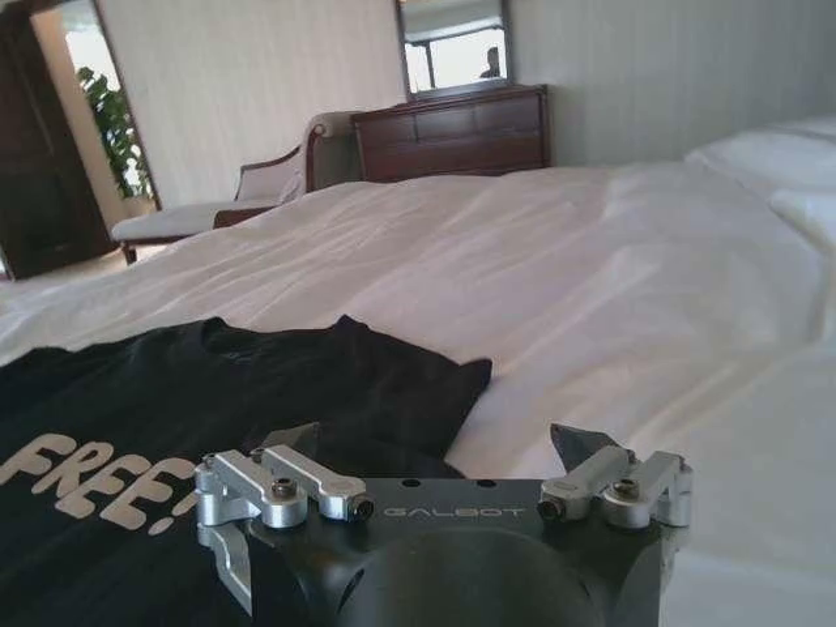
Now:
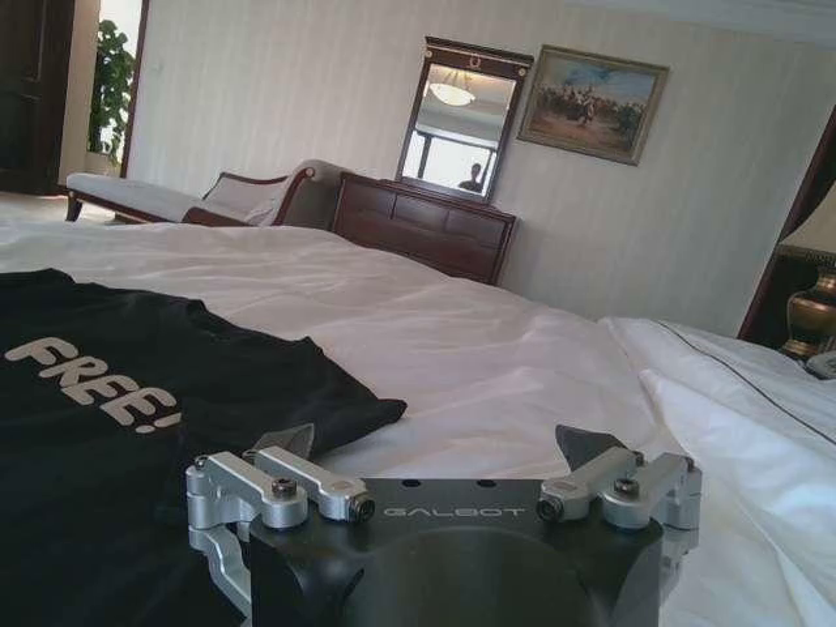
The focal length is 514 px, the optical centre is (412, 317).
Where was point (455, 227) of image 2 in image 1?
[487, 123]
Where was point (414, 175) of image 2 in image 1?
[427, 87]
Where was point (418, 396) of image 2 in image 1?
[504, 339]
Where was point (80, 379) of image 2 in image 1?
[81, 479]
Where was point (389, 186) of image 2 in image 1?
[404, 109]
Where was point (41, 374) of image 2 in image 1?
[33, 489]
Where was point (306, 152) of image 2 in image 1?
[309, 110]
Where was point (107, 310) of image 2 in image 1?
[109, 372]
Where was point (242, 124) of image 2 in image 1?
[240, 111]
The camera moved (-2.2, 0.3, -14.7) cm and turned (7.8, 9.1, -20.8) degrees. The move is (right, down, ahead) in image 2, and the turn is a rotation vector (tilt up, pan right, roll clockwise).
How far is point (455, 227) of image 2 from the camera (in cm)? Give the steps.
Same point in image 1: (487, 123)
Lens distortion: small
Corrected for the turn = (487, 123) rotated by (-7.8, -9.1, 20.8) degrees = (453, 223)
Disparity in y = 223 - 227 = -4 px, too small to triangulate
Depth by eye ≈ 314.6 cm
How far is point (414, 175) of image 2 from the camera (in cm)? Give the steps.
Same point in image 1: (427, 87)
Lens distortion: small
Corrected for the turn = (427, 87) rotated by (-7.8, -9.1, 20.8) degrees = (413, 171)
Disparity in y = 171 - 175 = -4 px, too small to triangulate
Depth by eye ≈ 360.0 cm
